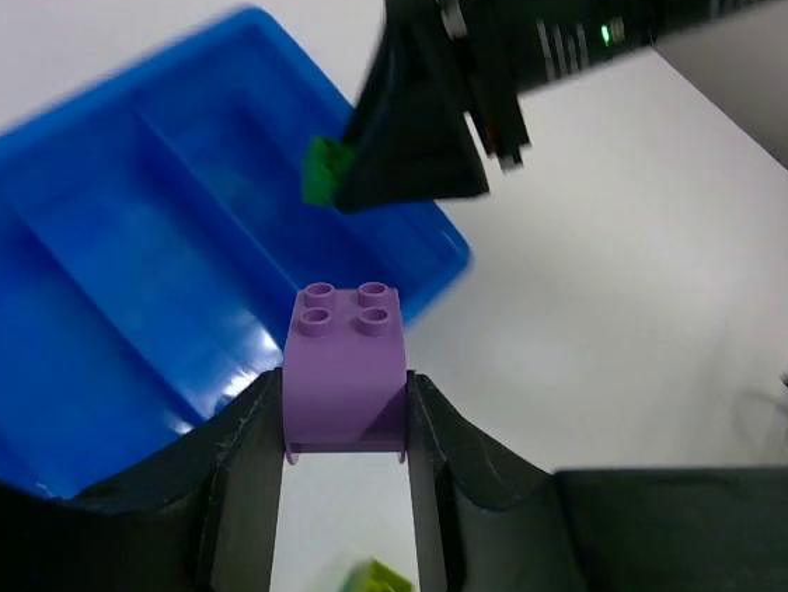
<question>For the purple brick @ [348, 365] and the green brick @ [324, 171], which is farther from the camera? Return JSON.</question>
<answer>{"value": "green brick"}</answer>
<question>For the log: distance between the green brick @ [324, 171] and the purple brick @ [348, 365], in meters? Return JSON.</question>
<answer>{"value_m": 0.163}</answer>
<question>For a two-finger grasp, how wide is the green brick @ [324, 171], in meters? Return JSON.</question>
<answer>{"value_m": 0.021}</answer>
